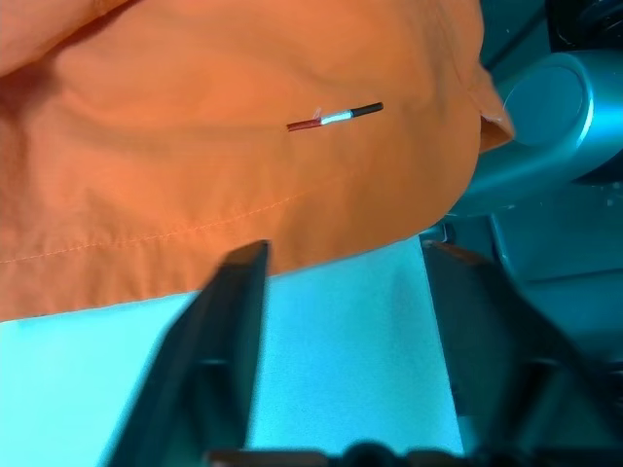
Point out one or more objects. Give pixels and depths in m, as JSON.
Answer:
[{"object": "small tag", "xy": [336, 117], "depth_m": 0.149}]

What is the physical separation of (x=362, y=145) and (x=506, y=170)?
211mm

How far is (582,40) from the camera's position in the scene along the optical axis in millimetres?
285

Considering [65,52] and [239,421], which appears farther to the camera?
[65,52]

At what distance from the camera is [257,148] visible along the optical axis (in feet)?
0.489

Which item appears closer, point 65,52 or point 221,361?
point 221,361

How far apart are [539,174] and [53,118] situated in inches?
12.38

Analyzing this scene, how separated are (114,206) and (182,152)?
3.4 cm

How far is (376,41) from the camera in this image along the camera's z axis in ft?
0.495

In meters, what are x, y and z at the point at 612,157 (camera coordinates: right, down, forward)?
(0.221, -0.058, 0.277)

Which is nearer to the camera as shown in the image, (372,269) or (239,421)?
(239,421)

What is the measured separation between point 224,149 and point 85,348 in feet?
0.302

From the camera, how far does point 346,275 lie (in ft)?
0.471

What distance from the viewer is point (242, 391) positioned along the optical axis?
0.234 ft

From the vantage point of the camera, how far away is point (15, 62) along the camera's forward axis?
0.155 m

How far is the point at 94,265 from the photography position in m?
0.145

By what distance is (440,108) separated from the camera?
15.4cm

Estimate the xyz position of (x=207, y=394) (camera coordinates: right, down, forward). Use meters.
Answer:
(-0.018, 0.028, 0.066)
